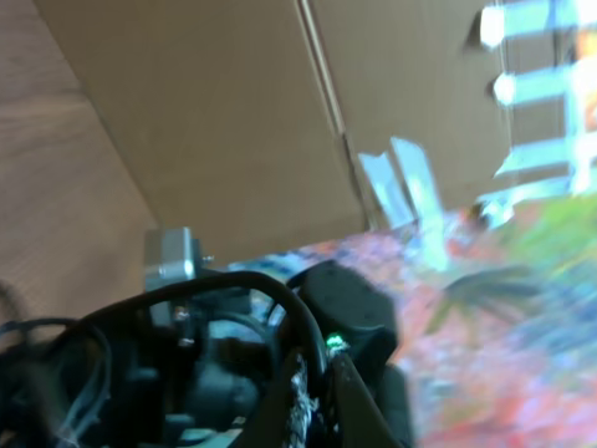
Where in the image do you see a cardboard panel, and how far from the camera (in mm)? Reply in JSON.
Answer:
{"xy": [214, 113], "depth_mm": 769}

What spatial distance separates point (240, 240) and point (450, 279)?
19.15 inches

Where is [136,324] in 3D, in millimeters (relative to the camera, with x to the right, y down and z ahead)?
(-94, 59, 242)

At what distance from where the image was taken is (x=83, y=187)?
71.1 centimetres

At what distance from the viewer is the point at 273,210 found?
2.812ft

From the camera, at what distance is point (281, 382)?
2.91 inches

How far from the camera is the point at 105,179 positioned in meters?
0.768

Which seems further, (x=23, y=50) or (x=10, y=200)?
(x=23, y=50)

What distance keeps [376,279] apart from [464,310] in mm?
236

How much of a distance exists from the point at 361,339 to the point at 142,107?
0.689 metres

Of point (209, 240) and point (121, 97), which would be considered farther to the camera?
point (209, 240)

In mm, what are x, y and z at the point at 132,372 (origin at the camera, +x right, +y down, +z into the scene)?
(-91, 82, 227)

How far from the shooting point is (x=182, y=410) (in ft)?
0.737

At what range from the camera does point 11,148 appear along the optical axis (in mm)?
593

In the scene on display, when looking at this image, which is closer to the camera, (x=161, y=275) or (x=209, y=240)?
(x=161, y=275)

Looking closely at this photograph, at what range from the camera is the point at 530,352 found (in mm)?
998

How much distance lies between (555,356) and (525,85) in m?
0.715

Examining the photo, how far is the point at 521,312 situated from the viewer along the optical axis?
0.941m
